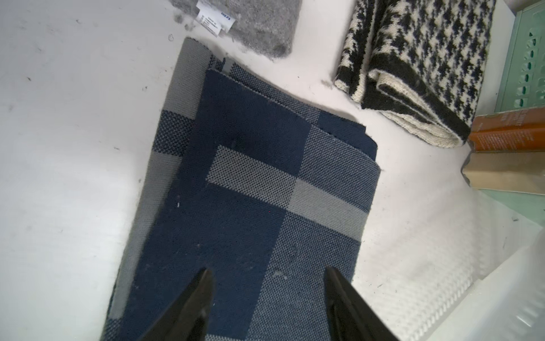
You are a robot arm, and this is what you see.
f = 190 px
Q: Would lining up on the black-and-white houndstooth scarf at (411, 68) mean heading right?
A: yes
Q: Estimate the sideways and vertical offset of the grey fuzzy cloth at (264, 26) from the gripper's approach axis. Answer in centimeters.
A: left: 0.5 centimeters, up: 11.3 centimeters
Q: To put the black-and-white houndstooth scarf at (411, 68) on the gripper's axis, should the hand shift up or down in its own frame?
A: up
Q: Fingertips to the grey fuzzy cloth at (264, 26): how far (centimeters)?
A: around 16.6 centimeters
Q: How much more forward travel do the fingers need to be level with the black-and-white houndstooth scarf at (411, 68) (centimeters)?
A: around 15.2 centimeters
